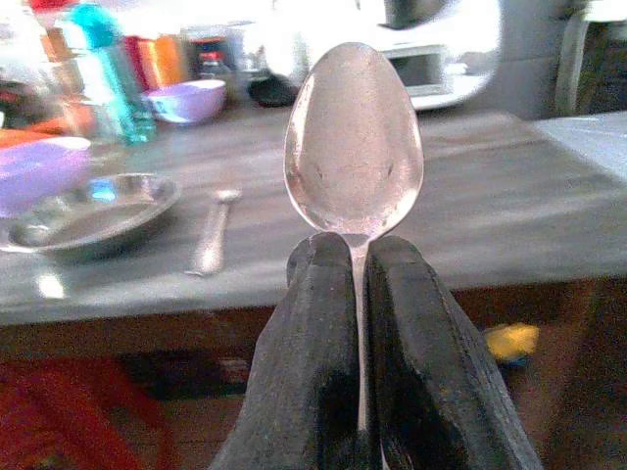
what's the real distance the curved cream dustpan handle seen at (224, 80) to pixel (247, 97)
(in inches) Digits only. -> Not found.
For pixel (65, 106) and pixel (600, 220), which is farther from the camera? -> pixel (65, 106)
Is there a spoon in this image? -> Yep.
Quick one: depth of pixel (72, 153) in inches? Digits only. -> 16.6
